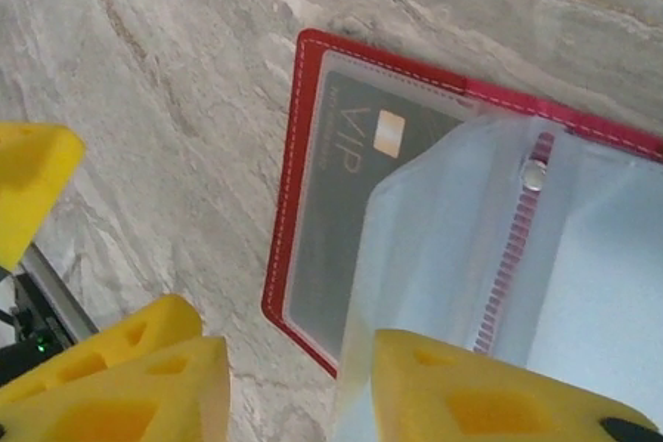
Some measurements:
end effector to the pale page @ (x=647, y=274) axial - 2 cm.
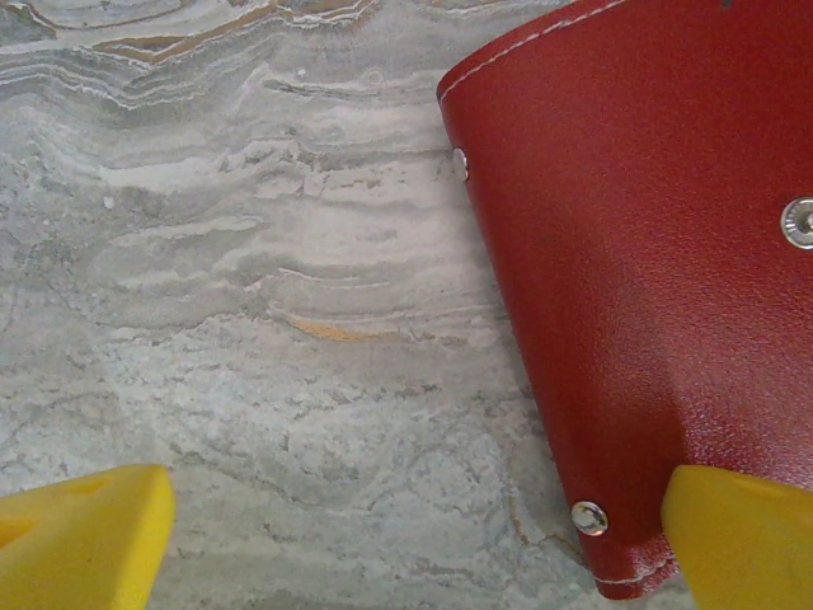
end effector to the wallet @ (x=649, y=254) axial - 2 cm.
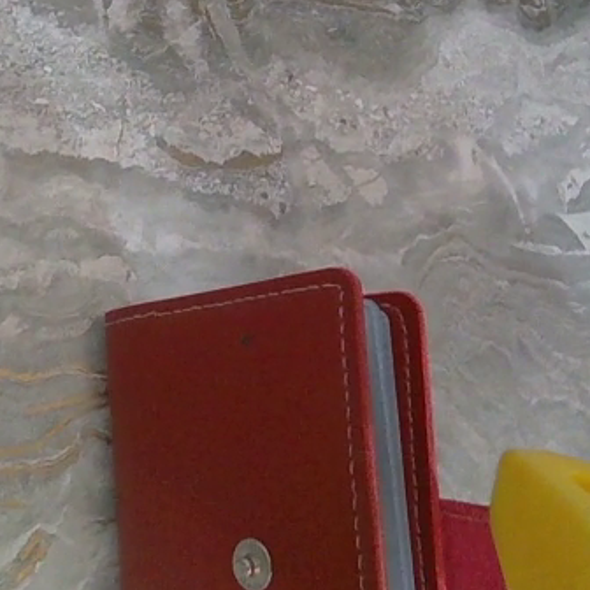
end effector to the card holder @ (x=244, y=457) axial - 3 cm.
